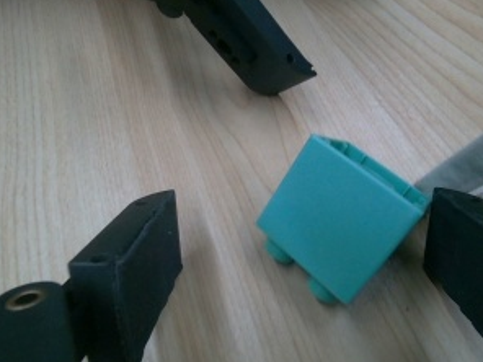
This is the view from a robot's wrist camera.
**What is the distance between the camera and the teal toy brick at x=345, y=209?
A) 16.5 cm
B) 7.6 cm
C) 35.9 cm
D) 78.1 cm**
B

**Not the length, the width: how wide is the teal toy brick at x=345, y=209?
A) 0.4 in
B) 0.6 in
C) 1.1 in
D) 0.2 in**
C

